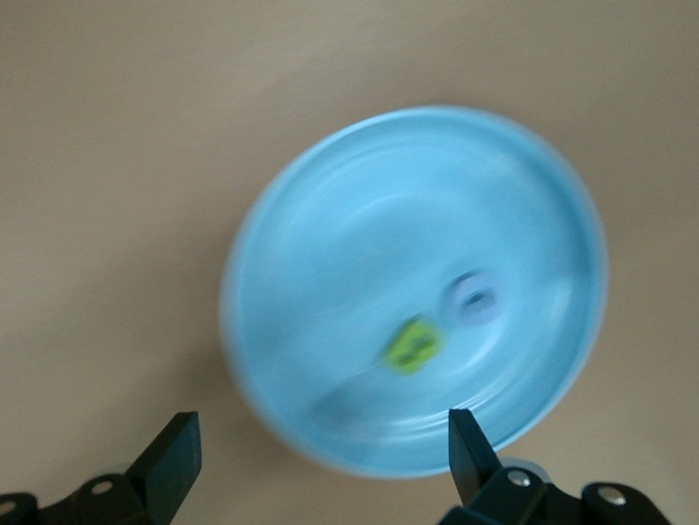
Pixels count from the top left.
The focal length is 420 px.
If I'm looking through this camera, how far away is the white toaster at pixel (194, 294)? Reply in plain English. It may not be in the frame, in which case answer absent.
absent
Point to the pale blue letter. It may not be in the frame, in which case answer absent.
(476, 302)
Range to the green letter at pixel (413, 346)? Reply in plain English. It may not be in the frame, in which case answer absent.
It's about 24 centimetres away.
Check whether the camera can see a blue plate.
Yep.
